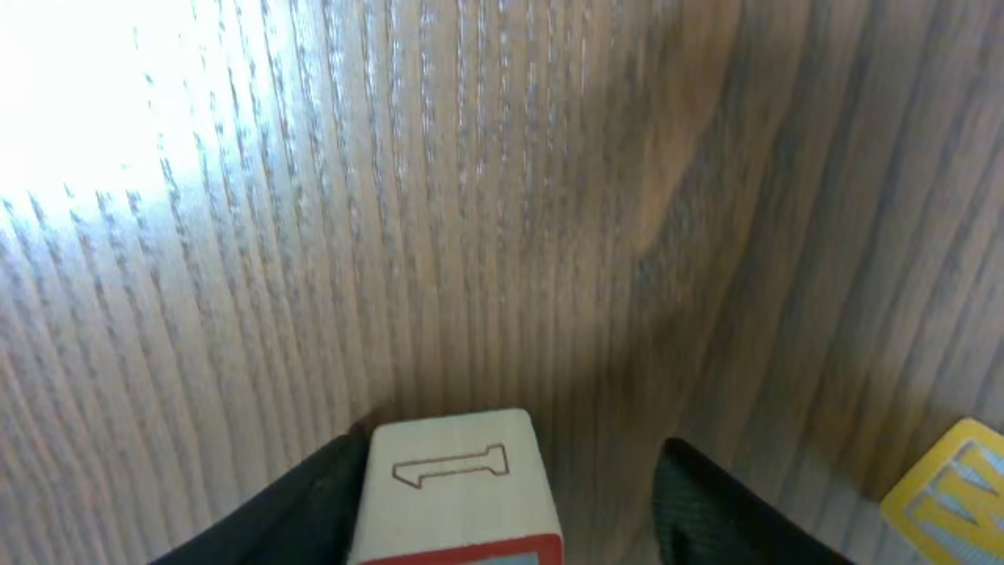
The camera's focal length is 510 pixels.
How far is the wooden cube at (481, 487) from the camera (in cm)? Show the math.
Actual size ≈ 2.9 cm
Edge pixels: (364, 487), (548, 487)
Size in pixels = 548 − 364 = 184 px
Distance from the camera = focal length × actual size / size in pixels = 510 × 2.9 / 184 = 8.0 cm
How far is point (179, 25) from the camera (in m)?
0.068
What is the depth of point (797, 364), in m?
0.103
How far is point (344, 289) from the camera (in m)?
0.085
